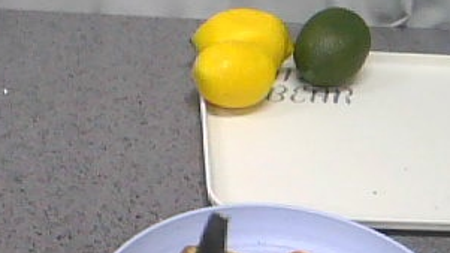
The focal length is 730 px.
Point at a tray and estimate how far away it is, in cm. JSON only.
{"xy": [437, 141], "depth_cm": 61.6}
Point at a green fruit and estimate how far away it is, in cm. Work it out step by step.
Location: (334, 44)
Endpoints: (332, 8), (332, 86)
Size in the image = 86 - 8 = 78 px
Actual size ≈ 7.1 cm
Depth = focal length · actual size / size in the image = 730 · 7.1 / 78 = 66.4 cm
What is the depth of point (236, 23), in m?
0.648
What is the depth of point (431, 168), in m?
0.581
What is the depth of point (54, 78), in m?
0.663
